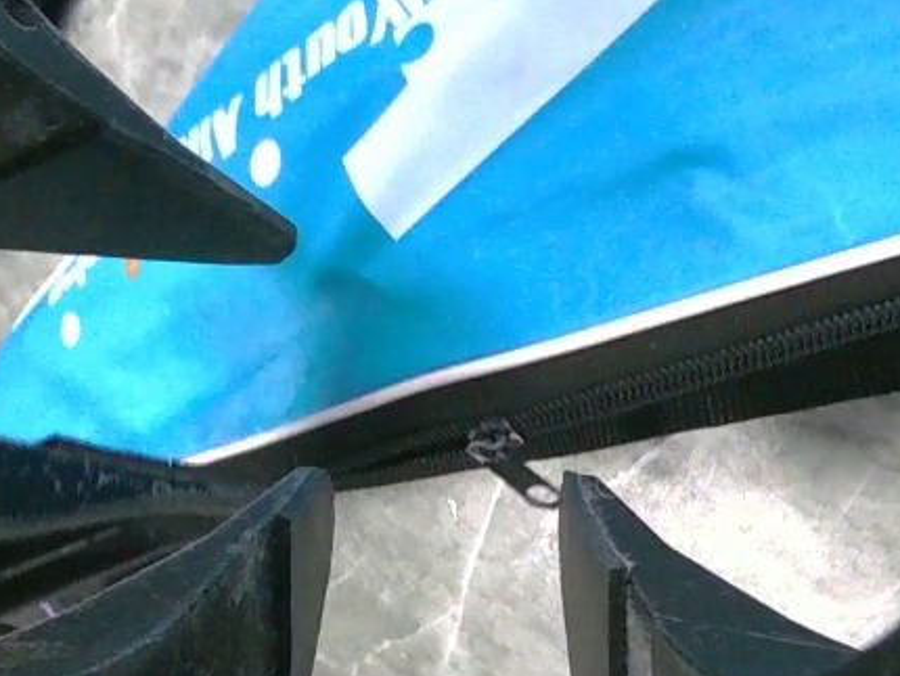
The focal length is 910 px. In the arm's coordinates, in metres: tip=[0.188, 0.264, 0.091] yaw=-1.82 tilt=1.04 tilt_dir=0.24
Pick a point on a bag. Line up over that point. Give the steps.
Bag: at (721, 151)
Spot straight below the gripper: (670, 458)
Offset right in the image ≈ 0.027 m
Offset up in the image ≈ 0.061 m
Image right, in the arm's axes = (cos(yaw), sin(yaw)) = (cos(-1.82), sin(-1.82)) = (-0.247, -0.969)
Image up, in the arm's axes = (-sin(yaw), cos(yaw)) = (0.969, -0.247)
Move = offset right * image right + offset up * image up = 0.027 * (-0.247, -0.969) + 0.061 * (0.969, -0.247) = (0.052, -0.041) m
New position = tip + move = (0.188, 0.264) + (0.052, -0.041) = (0.240, 0.223) m
Length of the move = sqrt(0.052^2 + (-0.041)^2) = 0.066 m
Already lined up (within 0.02 m)? 0.066 >= 0.02, so no
